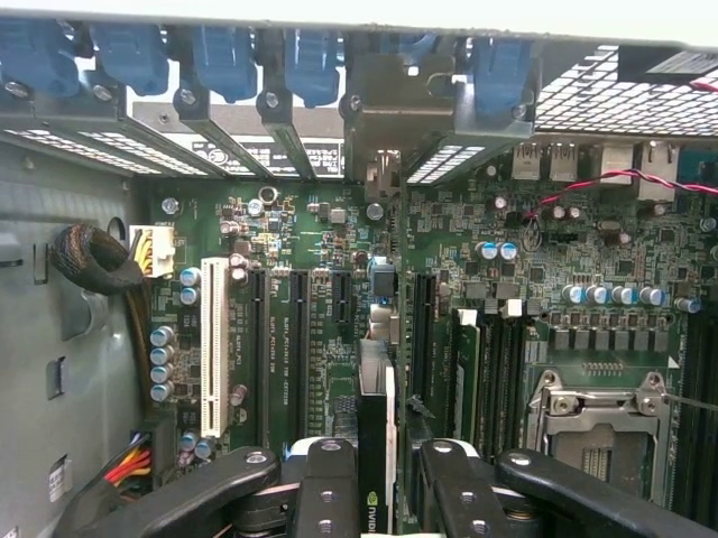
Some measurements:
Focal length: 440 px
Query: the camera and the surface at column 513, row 156 less than 100 millimeters apart?
1. Yes 2. No
Result: 2
Query: Give the depth of the surface at column 57, row 385 relative to the camera.
1. 742 millimeters 2. 162 millimeters 3. 347 millimeters
Result: 2
Query: how much further back is the surface at column 287, row 213 compared to the surface at column 508, row 465
1. 422 millimeters 2. 226 millimeters 3. 120 millimeters
Result: 3
Query: For my depth test, please say which of the surface at column 431, row 289 and the surface at column 203, row 98 is the farther object.
1. the surface at column 431, row 289 2. the surface at column 203, row 98
Result: 1
Query: Find the distance between the surface at column 652, row 218 and the camera.
1. 113 millimeters 2. 223 millimeters
Result: 2
Query: How far is the surface at column 57, row 385 to the surface at column 513, row 156?
1. 212 millimeters 2. 142 millimeters
Result: 1
Query: how far apart the surface at column 508, row 465 and the surface at column 431, row 289
1. 288 millimeters 2. 127 millimeters 3. 191 millimeters 4. 435 millimeters
Result: 2
Query: What is the Euclidean distance between the surface at column 287, row 213 and the surface at column 652, row 218?
1. 127 millimeters 2. 88 millimeters 3. 185 millimeters 4. 61 millimeters
Result: 3
